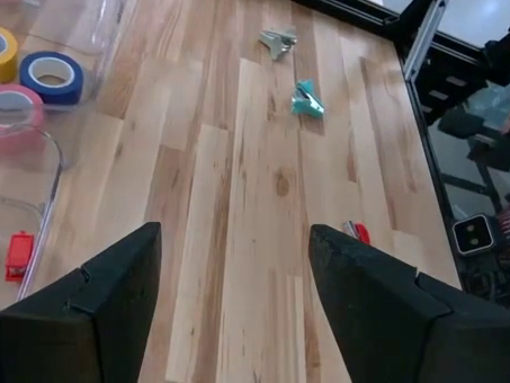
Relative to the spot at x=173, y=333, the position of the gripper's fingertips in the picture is higher.
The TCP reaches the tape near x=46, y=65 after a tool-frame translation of 18.0 cm to the left, 4.1 cm up and 30.8 cm forward.
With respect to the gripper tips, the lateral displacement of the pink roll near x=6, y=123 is 19.9 cm to the left.
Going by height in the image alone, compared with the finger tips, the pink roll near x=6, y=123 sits higher.
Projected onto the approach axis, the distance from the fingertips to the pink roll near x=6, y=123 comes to 24.3 cm.
